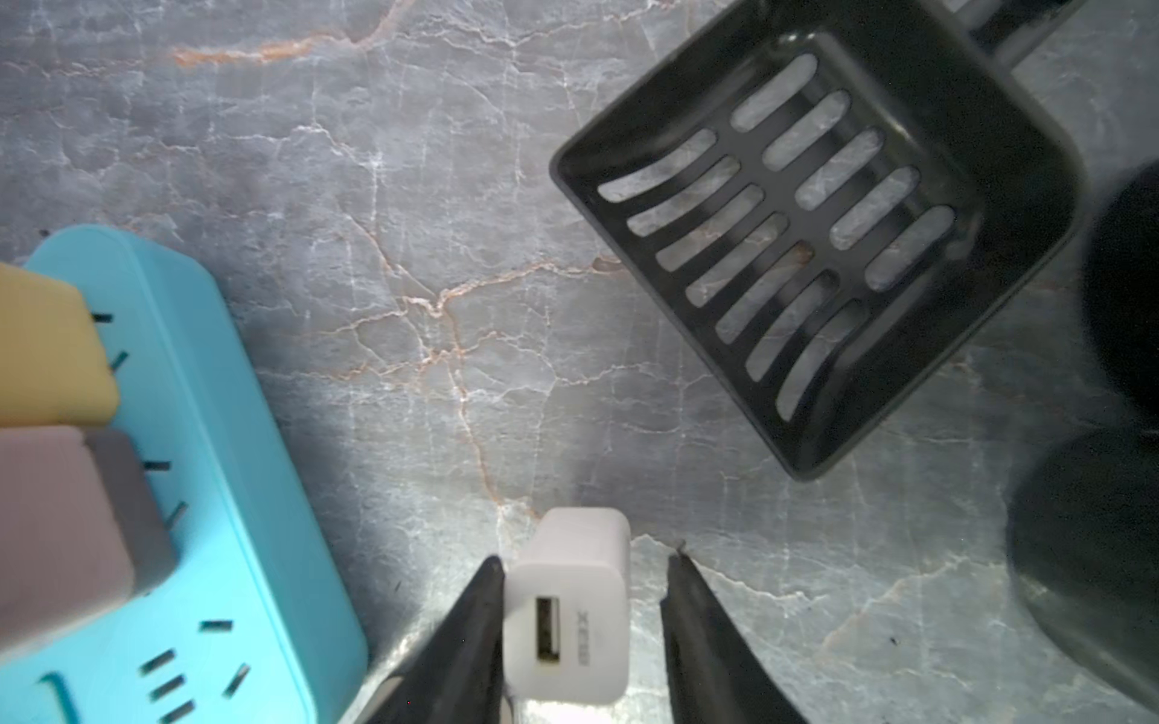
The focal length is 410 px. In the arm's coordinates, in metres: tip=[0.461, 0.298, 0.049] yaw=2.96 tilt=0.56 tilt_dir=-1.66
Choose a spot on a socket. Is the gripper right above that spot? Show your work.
Socket: at (206, 501)
Spot straight below the gripper: (589, 534)
Gap right in the picture ≈ -0.097 m
Gap up in the picture ≈ 0.016 m
Picture right, in the arm's axes = (cos(yaw), sin(yaw)) = (cos(2.96), sin(2.96)) = (-0.984, 0.181)
Picture up, in the arm's axes = (-sin(yaw), cos(yaw)) = (-0.181, -0.984)
Move = gap right × picture right + gap up × picture up = -0.097 × (-0.984, 0.181) + 0.016 × (-0.181, -0.984) = (0.093, -0.033) m
New position = tip + move = (0.461, 0.298) + (0.093, -0.033) = (0.554, 0.265) m
Distance to move = √(0.093² + (-0.033)²) = 0.099 m
Lined up (within 0.02 m)? 0.099 ≥ 0.02, so no
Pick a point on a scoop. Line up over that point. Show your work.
Scoop: at (1016, 206)
Spot straight below the gripper: (589, 534)
Gap right in the picture ≈ 0.120 m
Gap up in the picture ≈ 0.091 m
Picture right, in the arm's axes = (cos(yaw), sin(yaw)) = (cos(2.96), sin(2.96)) = (-0.984, 0.181)
Picture up, in the arm's axes = (-sin(yaw), cos(yaw)) = (-0.181, -0.984)
Move = gap right × picture right + gap up × picture up = 0.120 × (-0.984, 0.181) + 0.091 × (-0.181, -0.984) = (-0.135, -0.068) m
New position = tip + move = (0.461, 0.298) + (-0.135, -0.068) = (0.326, 0.230) m
Distance to move = √((-0.135)² + (-0.068)²) = 0.151 m
Already lined up (within 0.02 m)? 0.151 ≥ 0.02, so no
